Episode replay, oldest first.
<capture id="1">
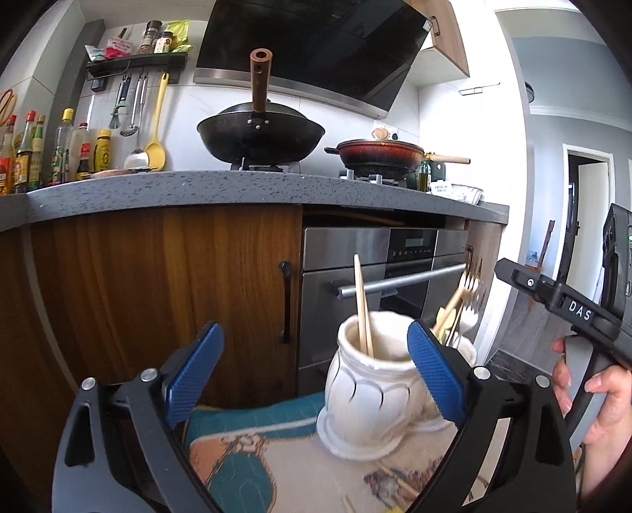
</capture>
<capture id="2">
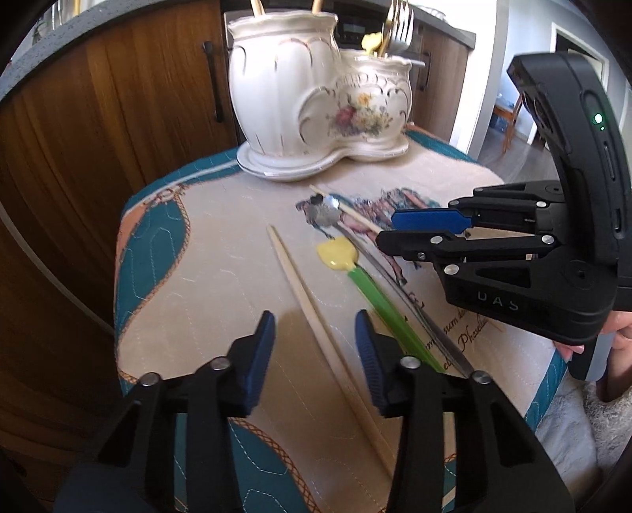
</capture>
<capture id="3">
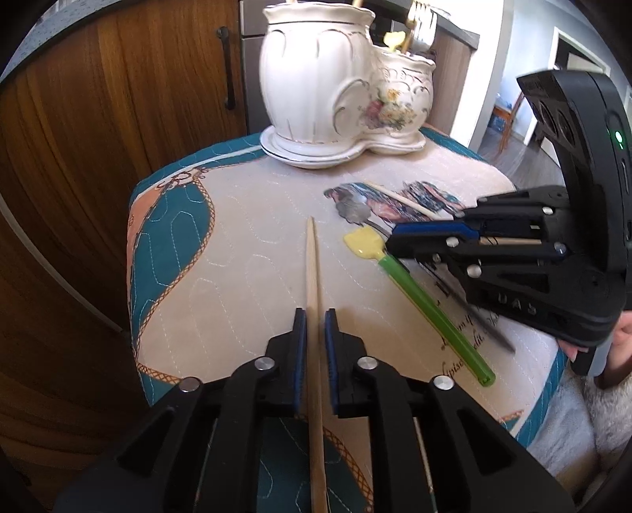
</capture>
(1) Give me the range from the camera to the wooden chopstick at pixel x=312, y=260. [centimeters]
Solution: Approximately 15.4 cm
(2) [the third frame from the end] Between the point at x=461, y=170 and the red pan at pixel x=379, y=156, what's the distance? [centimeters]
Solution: Approximately 66.7 cm
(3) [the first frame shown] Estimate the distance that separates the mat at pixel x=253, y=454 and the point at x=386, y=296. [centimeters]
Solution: Approximately 43.7 cm
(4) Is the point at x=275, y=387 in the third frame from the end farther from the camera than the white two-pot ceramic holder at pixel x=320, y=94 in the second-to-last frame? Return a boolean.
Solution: True
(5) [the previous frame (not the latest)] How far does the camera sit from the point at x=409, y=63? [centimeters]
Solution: Approximately 15.4 cm
